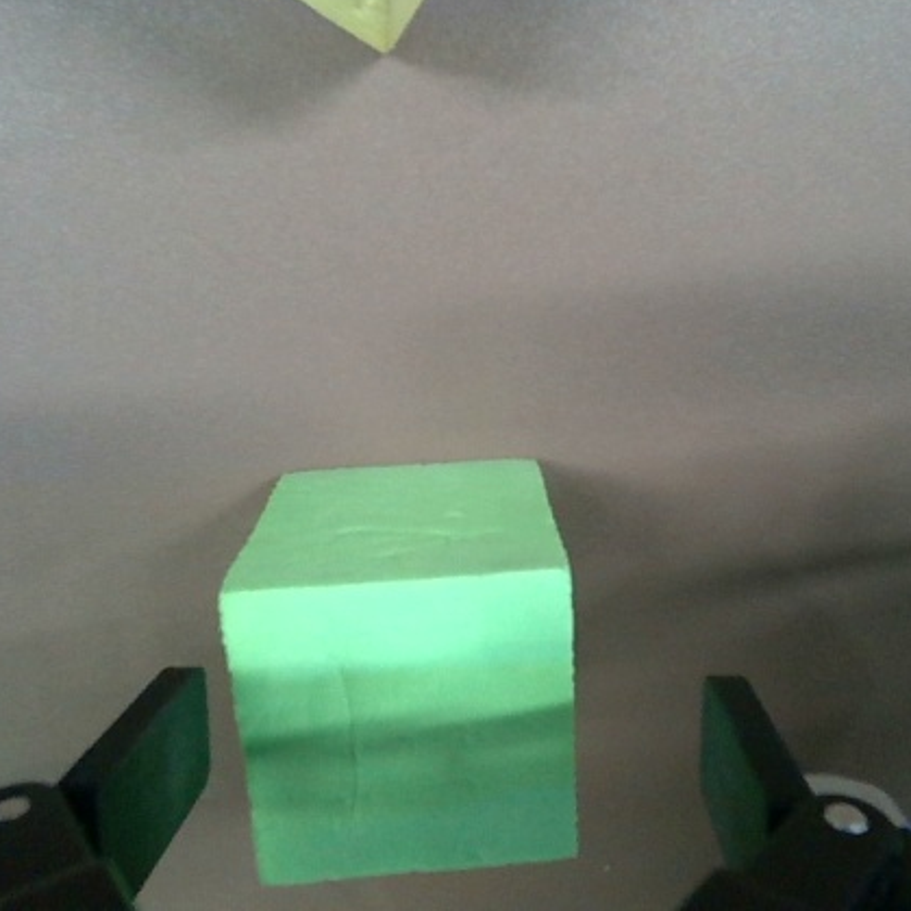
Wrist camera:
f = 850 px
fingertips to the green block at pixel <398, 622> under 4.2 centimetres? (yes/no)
yes
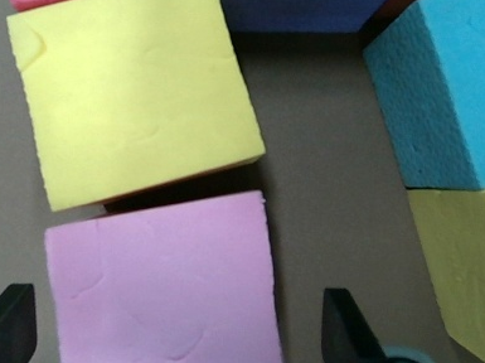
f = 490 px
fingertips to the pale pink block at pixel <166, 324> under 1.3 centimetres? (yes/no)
no
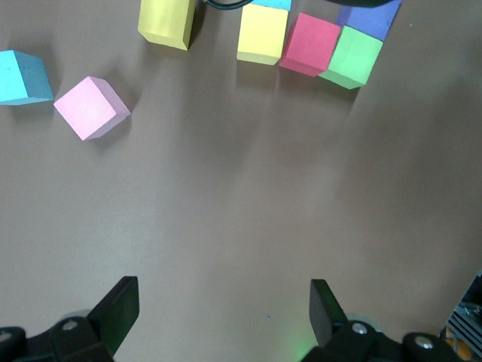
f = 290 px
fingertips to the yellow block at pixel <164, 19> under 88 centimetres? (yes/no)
yes
